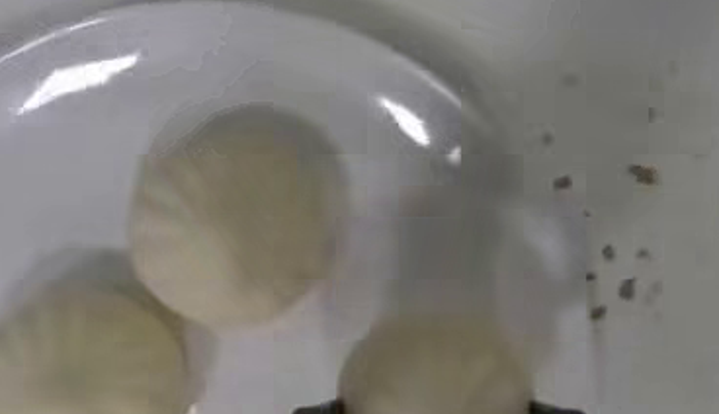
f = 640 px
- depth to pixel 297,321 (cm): 28.3
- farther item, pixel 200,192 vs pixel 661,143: pixel 661,143
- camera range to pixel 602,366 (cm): 29.8
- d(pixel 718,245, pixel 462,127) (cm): 14.9
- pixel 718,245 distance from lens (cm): 30.6
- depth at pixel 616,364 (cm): 29.8
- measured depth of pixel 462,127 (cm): 27.1
